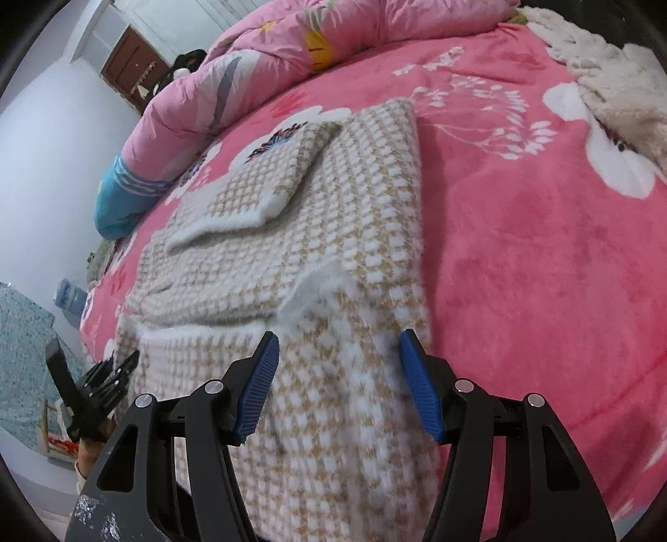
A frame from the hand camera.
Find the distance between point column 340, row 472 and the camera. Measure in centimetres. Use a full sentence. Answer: From the viewpoint of this photo, point column 340, row 472 is 10.1 cm away.
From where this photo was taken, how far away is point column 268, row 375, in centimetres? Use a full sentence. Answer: The range from the camera to point column 268, row 375 is 9.6 cm.
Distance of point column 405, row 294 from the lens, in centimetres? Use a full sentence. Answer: The camera is separated from point column 405, row 294 by 12.5 cm.
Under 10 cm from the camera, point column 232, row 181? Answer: No.
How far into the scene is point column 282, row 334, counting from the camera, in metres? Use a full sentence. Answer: Relative to the camera, point column 282, row 334 sits at a depth of 0.148 m.
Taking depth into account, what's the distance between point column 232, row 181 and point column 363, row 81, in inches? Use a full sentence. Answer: The actual distance between point column 232, row 181 and point column 363, row 81 is close to 11.8 in.
